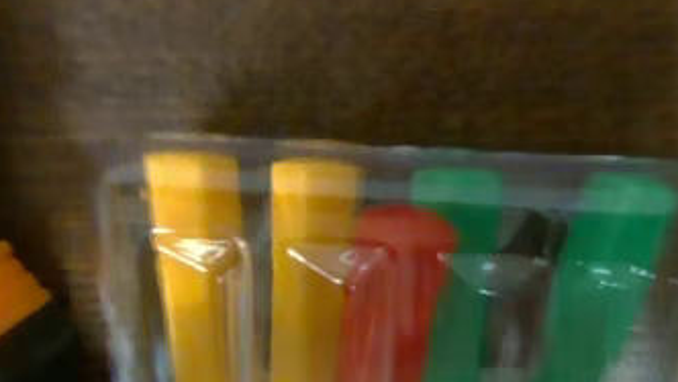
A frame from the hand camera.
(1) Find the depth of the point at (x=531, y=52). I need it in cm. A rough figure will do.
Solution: 9 centimetres
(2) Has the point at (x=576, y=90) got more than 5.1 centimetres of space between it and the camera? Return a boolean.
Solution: true
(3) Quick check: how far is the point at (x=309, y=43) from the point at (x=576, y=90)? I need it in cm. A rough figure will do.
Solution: 4 centimetres
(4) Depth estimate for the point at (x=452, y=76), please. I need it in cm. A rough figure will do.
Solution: 9 centimetres
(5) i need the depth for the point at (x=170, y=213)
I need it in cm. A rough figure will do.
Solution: 8 centimetres
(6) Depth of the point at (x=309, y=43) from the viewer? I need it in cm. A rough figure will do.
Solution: 9 centimetres
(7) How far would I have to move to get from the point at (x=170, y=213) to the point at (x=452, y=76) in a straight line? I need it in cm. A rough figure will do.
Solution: 4 centimetres
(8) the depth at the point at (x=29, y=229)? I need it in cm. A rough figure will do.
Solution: 10 centimetres
